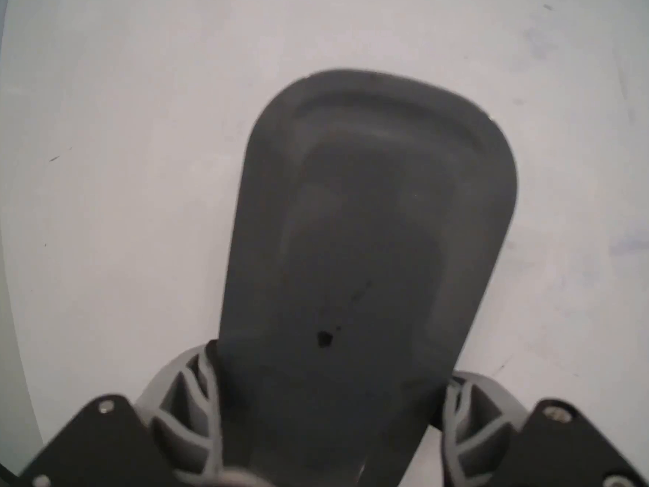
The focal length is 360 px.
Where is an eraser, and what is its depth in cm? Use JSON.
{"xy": [354, 286], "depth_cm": 8.7}
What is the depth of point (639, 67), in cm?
7.3
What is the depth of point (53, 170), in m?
0.113
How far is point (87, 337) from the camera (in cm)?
13.5
